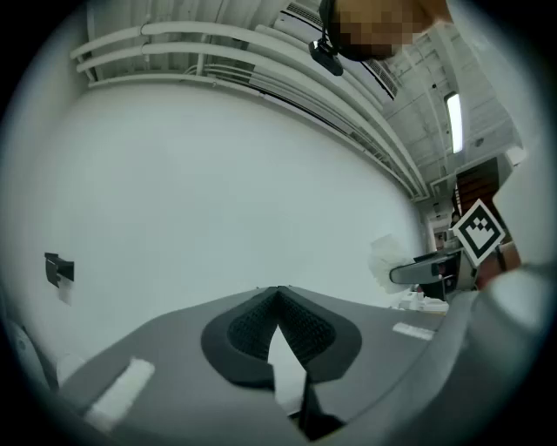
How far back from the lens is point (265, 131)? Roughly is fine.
about 84 cm

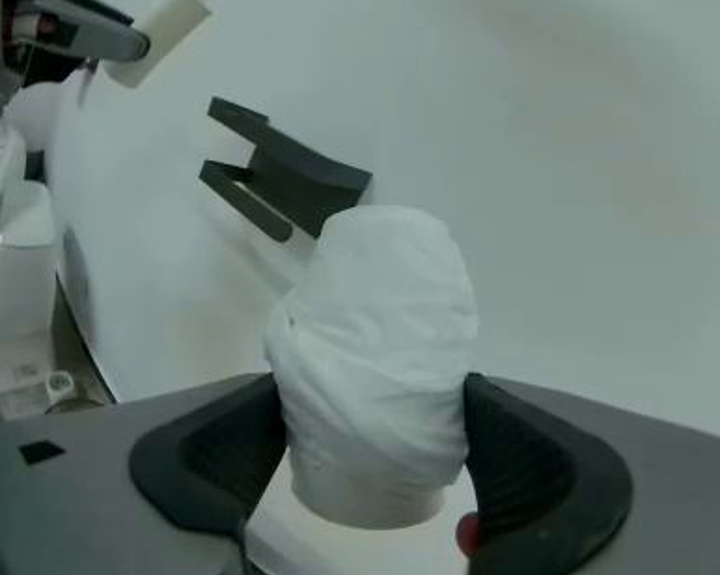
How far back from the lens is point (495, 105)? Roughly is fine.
about 20 cm

